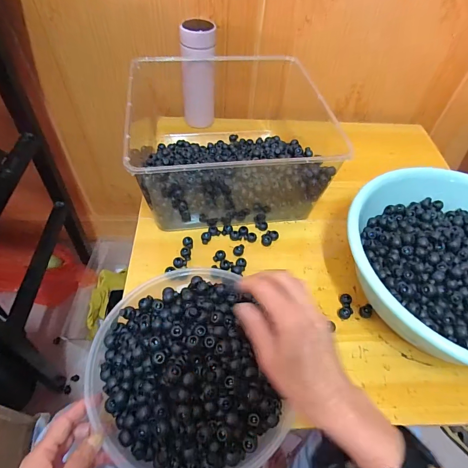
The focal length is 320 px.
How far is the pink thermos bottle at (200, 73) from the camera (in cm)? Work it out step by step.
Endpoints: (197, 18), (195, 127)
Actual size ≈ 21.5 cm
Size in the image = sqrt((197 - 195)^2 + (127 - 18)^2) = 109 px
Distance = focal length * actual size / size in the image = 320 * 21.5 / 109 = 63.1 cm
